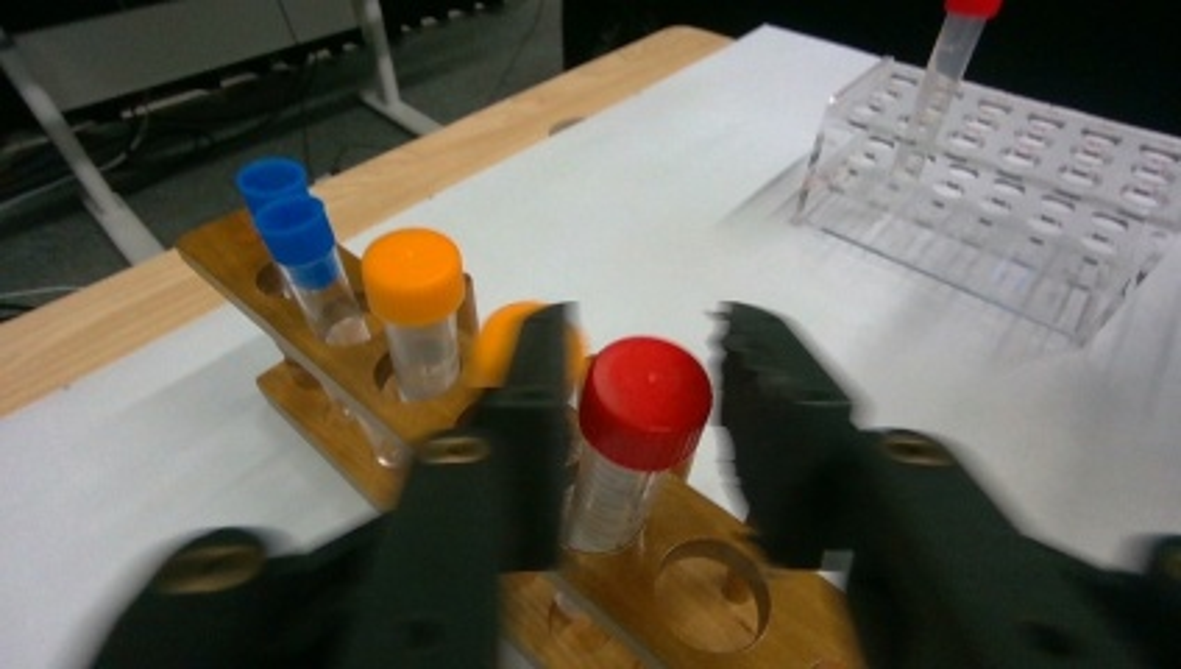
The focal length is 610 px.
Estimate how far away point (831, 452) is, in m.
0.066
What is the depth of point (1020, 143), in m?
0.284
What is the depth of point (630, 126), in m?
0.435
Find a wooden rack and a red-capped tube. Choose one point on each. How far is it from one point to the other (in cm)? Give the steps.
Wooden rack: pixel (419, 419), depth ≈ 14.8 cm
Red-capped tube: pixel (633, 441), depth ≈ 8.7 cm
Gap across the image ≈ 4.8 cm
Depth gap = 14.8 - 8.7 = 6.1 cm
Total distance = sqrt(gap across the image^2 + depth gap^2) = sqrt(4.8^2 + 6.1^2) = 7.8 cm
